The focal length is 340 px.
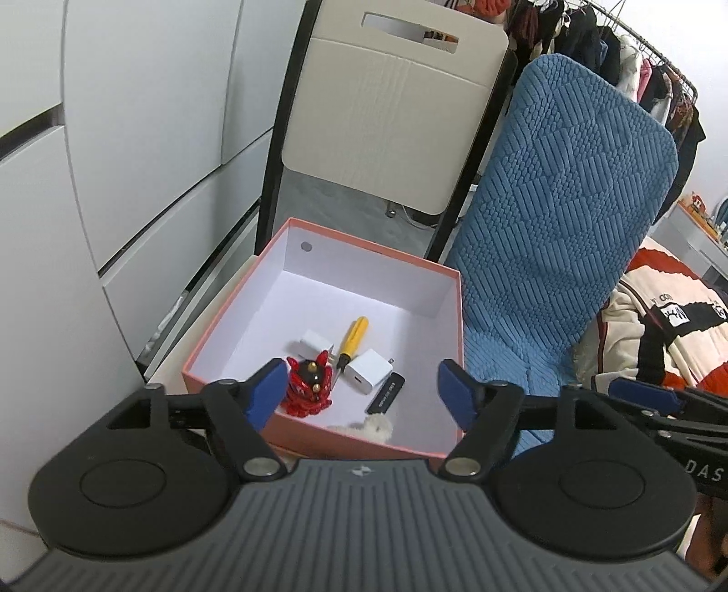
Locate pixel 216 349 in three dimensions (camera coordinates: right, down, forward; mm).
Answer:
(-188, 79, 396)

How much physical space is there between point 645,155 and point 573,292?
1.008 feet

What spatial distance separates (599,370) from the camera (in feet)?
1.819

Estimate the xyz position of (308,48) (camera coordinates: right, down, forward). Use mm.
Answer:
(-93, -385, 450)

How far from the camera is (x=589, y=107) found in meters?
0.399

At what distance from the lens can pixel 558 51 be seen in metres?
1.085

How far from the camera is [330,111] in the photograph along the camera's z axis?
1.657 ft

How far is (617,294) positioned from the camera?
1.875ft

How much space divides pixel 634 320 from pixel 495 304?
31.2 centimetres

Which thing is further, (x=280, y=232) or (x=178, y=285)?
(x=178, y=285)

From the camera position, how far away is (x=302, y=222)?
56.6 cm

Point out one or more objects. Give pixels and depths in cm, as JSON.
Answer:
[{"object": "slot handle", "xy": [399, 29], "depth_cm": 43.6}]

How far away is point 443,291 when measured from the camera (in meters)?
0.599

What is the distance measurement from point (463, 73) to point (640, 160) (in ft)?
1.140

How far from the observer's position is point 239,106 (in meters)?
0.594

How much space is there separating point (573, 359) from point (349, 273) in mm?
523

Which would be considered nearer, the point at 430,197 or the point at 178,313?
the point at 430,197

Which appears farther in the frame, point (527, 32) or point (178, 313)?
point (527, 32)
